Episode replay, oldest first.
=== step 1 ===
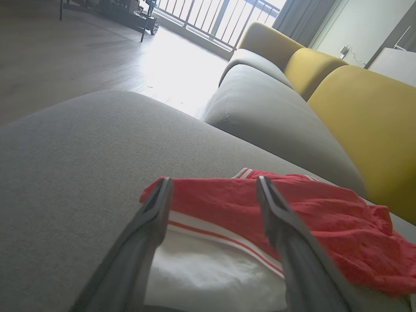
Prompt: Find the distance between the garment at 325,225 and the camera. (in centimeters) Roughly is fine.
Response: Approximately 25 centimeters.

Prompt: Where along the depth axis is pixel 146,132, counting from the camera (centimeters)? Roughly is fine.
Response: Approximately 32 centimeters.

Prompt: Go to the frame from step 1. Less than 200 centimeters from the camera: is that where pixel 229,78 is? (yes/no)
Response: Yes.

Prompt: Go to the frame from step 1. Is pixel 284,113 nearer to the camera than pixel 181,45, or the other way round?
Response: Pixel 284,113.

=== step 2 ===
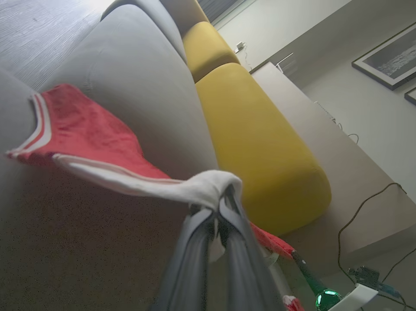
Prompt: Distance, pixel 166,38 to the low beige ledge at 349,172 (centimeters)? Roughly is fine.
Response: Approximately 126 centimeters.

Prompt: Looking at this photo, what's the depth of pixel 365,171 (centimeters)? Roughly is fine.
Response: Approximately 87 centimeters.

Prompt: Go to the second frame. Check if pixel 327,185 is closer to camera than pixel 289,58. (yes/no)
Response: Yes.

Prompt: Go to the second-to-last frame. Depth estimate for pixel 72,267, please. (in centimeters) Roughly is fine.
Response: Approximately 15 centimeters.

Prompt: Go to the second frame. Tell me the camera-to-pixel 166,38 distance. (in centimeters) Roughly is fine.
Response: Approximately 134 centimeters.

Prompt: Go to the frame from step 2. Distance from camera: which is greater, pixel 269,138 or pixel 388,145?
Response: Pixel 388,145.

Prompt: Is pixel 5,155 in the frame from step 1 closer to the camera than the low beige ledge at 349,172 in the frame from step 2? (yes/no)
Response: Yes.

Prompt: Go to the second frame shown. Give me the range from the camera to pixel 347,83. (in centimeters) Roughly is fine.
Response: Approximately 149 centimeters.

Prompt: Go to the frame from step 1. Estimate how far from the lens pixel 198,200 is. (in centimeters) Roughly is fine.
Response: Approximately 21 centimeters.

